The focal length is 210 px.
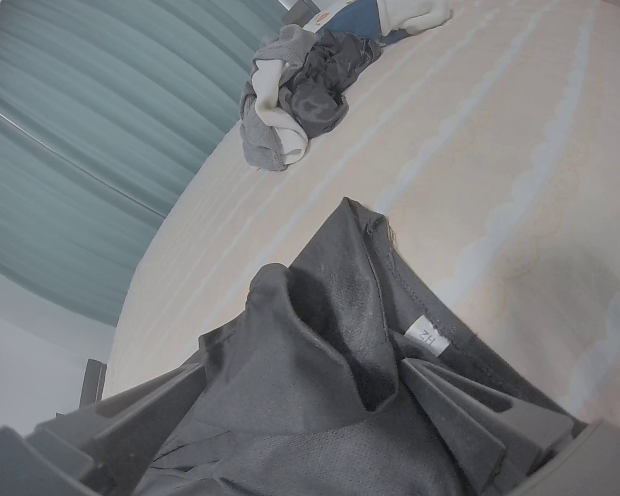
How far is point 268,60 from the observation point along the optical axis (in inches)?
9.34

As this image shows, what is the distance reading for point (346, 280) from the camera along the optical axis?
12.9 centimetres

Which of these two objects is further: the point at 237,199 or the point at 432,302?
the point at 237,199

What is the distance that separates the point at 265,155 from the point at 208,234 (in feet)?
0.618

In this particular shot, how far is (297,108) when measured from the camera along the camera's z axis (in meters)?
0.257

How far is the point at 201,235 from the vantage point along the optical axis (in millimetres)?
407

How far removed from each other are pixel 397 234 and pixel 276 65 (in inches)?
10.65

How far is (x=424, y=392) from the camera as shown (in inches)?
2.74

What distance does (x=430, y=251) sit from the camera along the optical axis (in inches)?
4.52

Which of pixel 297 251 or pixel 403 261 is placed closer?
pixel 403 261

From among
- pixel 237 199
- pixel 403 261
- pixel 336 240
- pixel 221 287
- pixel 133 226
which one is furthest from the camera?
pixel 133 226

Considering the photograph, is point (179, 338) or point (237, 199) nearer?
point (179, 338)

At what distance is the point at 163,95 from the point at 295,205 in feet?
5.019

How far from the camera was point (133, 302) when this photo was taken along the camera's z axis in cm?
75.0

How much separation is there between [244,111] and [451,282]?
14.73 inches

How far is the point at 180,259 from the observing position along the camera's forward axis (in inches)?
17.49

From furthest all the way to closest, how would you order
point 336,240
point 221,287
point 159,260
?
1. point 159,260
2. point 221,287
3. point 336,240

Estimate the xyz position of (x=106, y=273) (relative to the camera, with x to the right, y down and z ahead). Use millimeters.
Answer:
(-1862, 215, 1470)

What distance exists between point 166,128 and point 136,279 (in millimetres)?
991

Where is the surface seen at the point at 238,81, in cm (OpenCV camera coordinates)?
(-45.3, -109.8, 116.6)

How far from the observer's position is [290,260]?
189 millimetres

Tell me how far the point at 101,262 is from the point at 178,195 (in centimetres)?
99.5

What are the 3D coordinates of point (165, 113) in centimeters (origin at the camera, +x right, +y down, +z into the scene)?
(-92.4, -89.1, 109.4)
